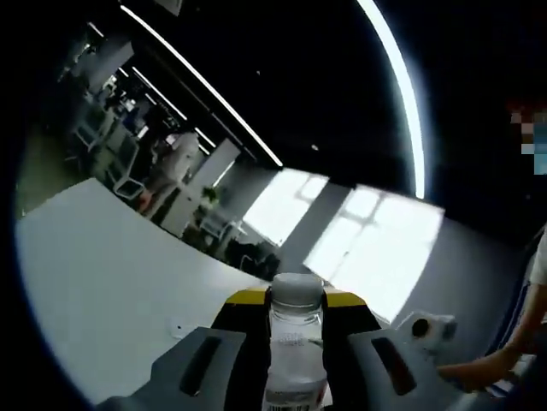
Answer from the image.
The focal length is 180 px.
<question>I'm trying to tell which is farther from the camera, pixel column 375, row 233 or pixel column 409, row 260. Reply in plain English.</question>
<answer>Of pixel column 375, row 233 and pixel column 409, row 260, the one farther from the camera is pixel column 375, row 233.</answer>
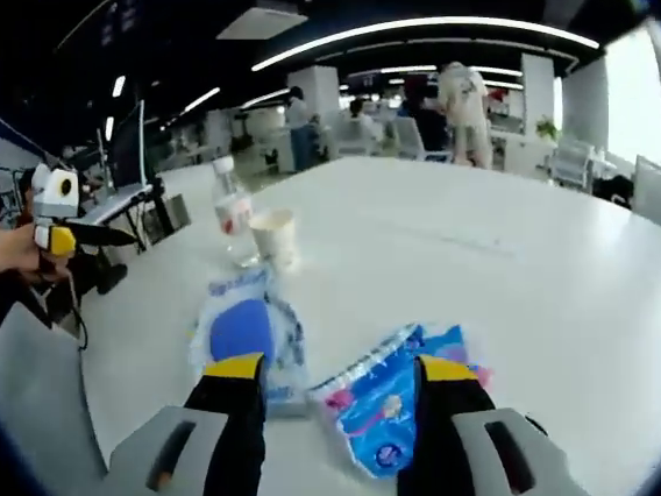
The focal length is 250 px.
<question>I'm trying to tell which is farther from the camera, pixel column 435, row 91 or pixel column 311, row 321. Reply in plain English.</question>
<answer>Of pixel column 435, row 91 and pixel column 311, row 321, the one farther from the camera is pixel column 435, row 91.</answer>
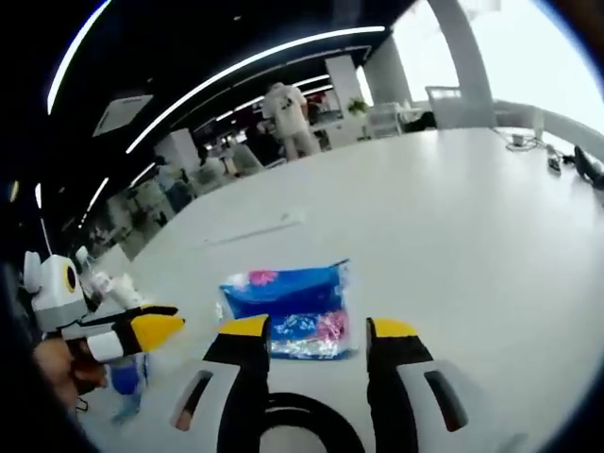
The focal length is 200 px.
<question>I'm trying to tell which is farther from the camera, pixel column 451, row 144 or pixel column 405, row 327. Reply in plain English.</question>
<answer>Of pixel column 451, row 144 and pixel column 405, row 327, the one farther from the camera is pixel column 451, row 144.</answer>
